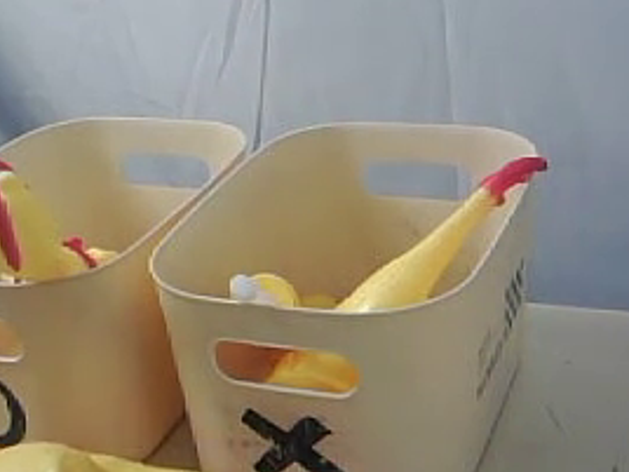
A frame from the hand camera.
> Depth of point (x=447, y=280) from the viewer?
67 cm
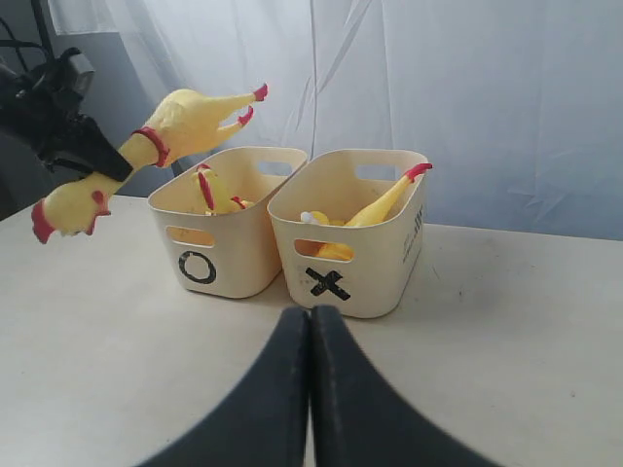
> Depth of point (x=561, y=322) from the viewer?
57 cm
